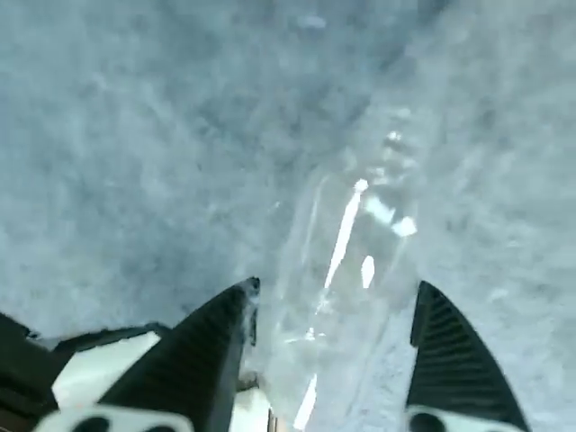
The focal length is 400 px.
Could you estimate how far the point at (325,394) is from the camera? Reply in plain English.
From where the picture was taken, the point at (325,394) is about 18.2 cm away.
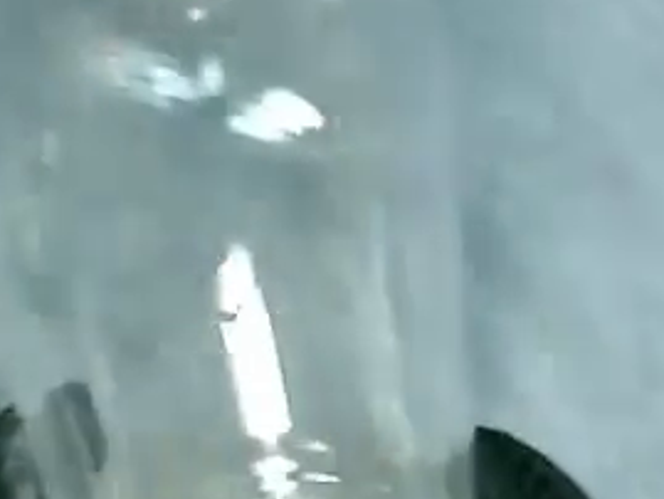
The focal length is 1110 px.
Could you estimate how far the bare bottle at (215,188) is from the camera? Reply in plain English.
From where the picture was taken, the bare bottle at (215,188) is about 11.6 cm away.
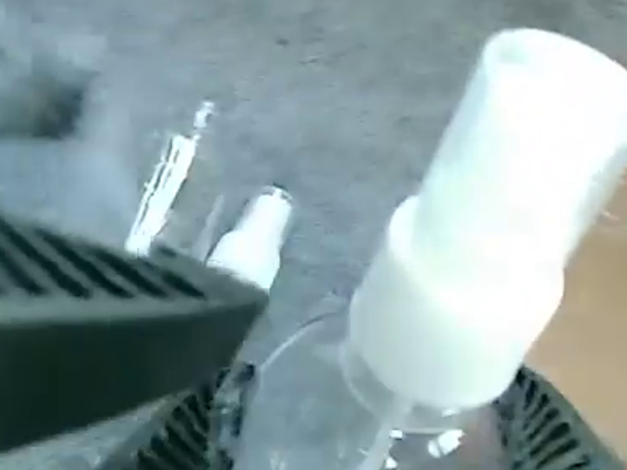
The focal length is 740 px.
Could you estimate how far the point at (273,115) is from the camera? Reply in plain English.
From where the picture was taken, the point at (273,115) is about 31.4 cm away.
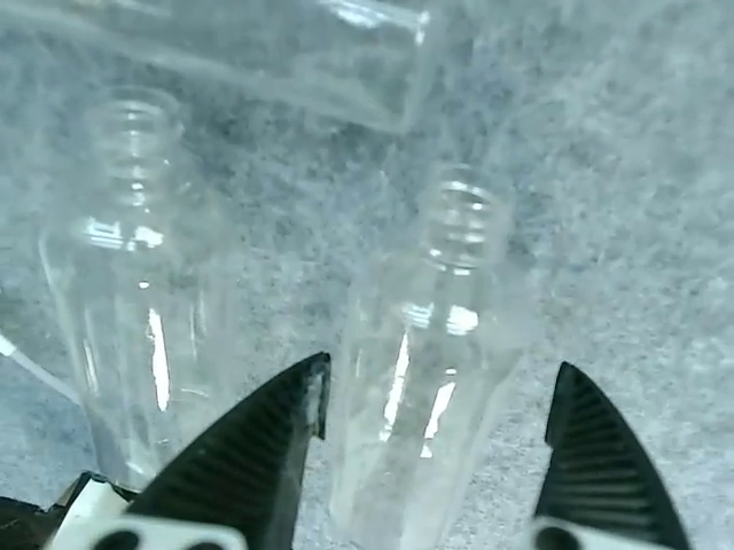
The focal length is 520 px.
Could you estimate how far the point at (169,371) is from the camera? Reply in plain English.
From where the picture was taken, the point at (169,371) is about 18.7 cm away.
